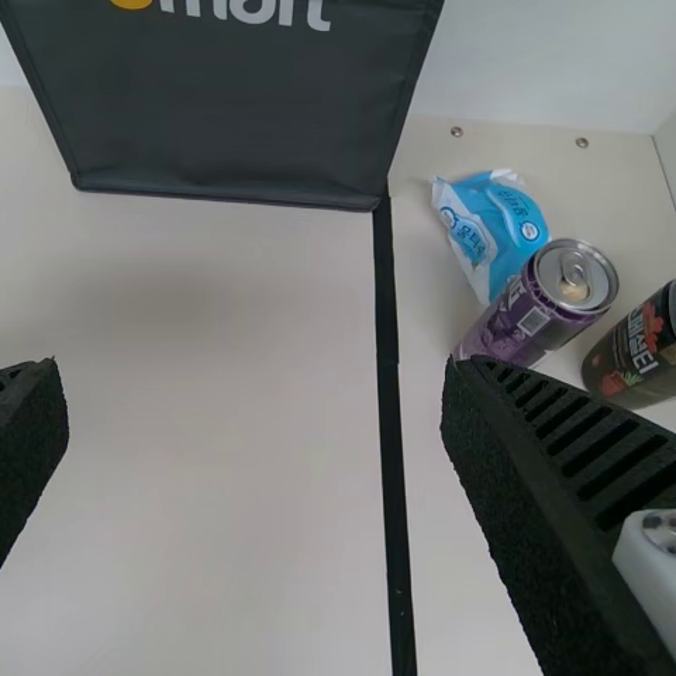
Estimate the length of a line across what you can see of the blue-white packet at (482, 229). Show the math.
Physical size ≈ 7.8 cm
Endpoints: (452, 244), (535, 203)
Apparent size = sqrt((535 - 452)^2 + (244 - 203)^2) = 93 px
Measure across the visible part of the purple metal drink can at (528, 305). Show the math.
Physical size ≈ 5.3 cm
Endpoints: (507, 284), (566, 343)
Apparent size = sqrt((566 - 507)^2 + (343 - 284)^2) = 83 px
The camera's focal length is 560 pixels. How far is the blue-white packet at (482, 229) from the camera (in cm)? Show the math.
Depth = focal length * physical size / apparent size = 560 * 7.8 / 93 = 47.0 cm
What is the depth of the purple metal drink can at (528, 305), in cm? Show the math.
Depth = focal length * physical size / apparent size = 560 * 5.3 / 83 = 35.8 cm
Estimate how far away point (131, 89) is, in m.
0.42
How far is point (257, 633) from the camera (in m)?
0.38
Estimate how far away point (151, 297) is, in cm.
48.1
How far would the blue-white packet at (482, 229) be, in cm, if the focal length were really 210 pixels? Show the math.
Depth = focal length * physical size / apparent size = 210 * 7.8 / 93 = 17.6 cm
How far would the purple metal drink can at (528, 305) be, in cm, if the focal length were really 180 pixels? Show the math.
Depth = focal length * physical size / apparent size = 180 * 5.3 / 83 = 11.5 cm
